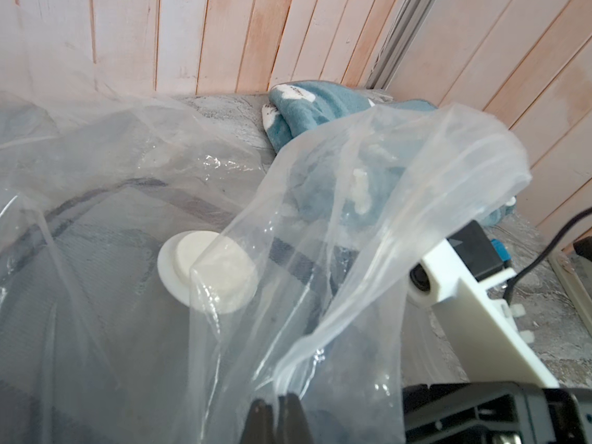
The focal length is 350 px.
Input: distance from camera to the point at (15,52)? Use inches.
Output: It's roughly 13.3 in from the lens.
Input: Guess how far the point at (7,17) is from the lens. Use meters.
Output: Approximately 0.318 m.
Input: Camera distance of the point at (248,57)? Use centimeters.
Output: It's about 51.3 cm away.
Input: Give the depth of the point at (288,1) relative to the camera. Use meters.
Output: It's 0.492 m away.
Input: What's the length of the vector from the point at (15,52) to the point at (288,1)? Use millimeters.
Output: Around 344 mm.
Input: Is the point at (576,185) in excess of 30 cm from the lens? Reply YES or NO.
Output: YES
